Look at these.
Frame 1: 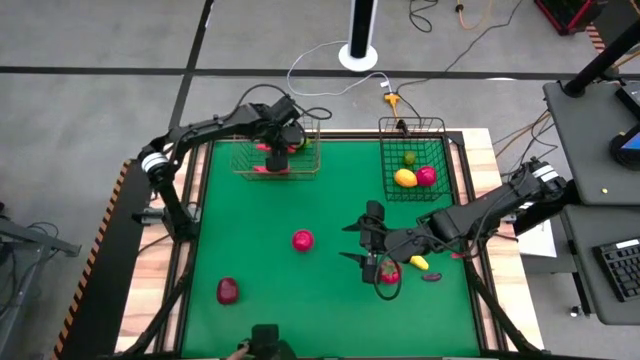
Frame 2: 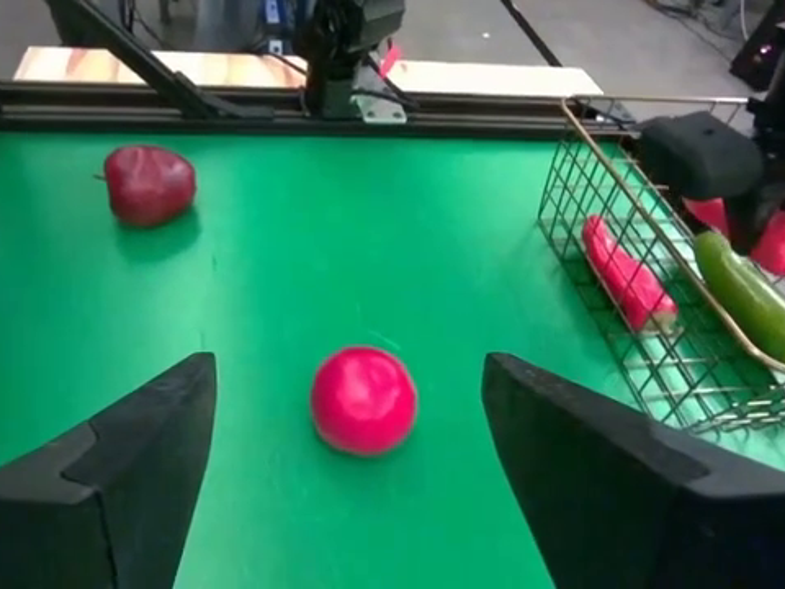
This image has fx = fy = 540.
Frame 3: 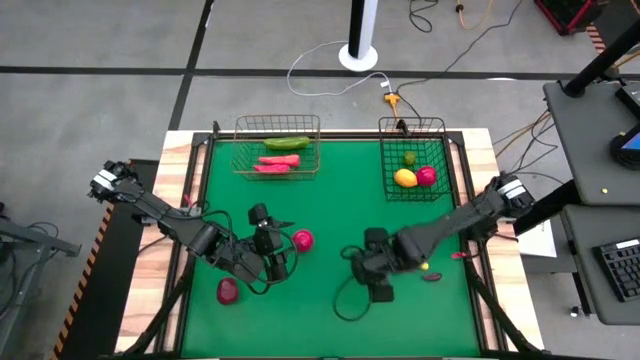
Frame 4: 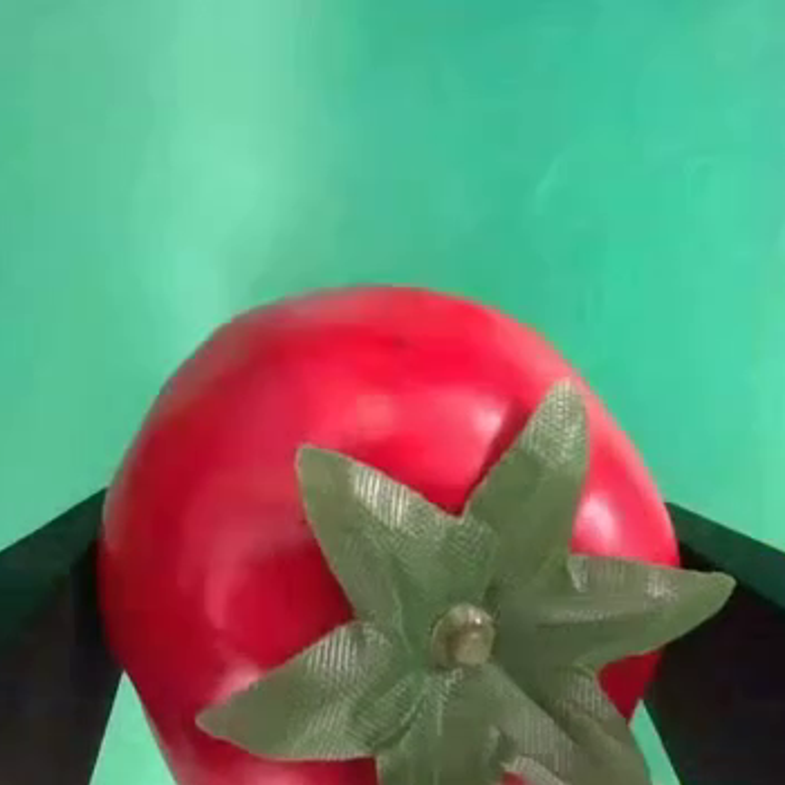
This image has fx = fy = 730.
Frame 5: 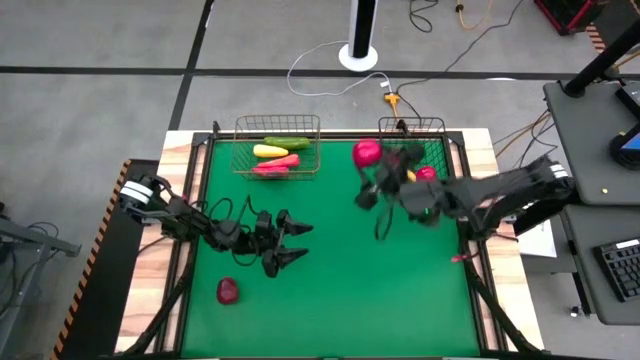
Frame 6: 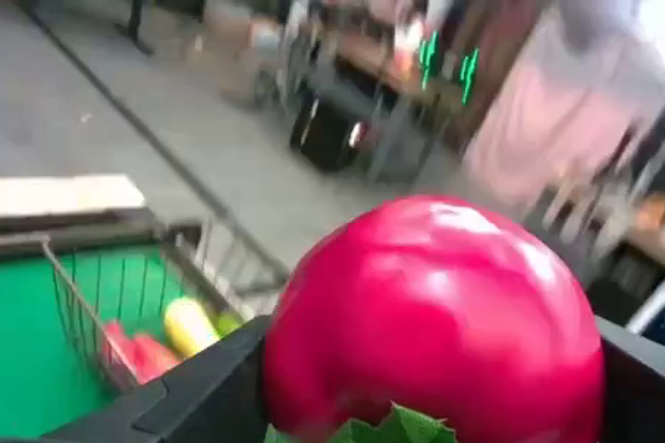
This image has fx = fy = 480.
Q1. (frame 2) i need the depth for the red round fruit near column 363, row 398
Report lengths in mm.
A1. 326 mm

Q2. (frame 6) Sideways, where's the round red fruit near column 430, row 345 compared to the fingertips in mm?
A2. left by 5 mm

